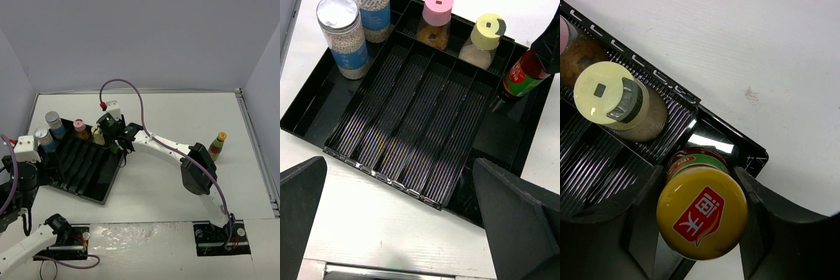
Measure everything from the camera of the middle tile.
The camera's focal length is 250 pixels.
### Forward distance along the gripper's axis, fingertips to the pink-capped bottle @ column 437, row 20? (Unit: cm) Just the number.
32.0

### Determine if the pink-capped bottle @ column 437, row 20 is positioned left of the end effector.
no

